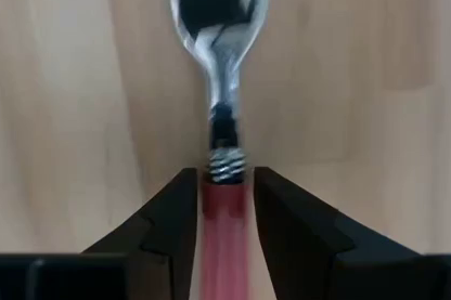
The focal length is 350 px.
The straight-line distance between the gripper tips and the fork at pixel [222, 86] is 3.0 centimeters.
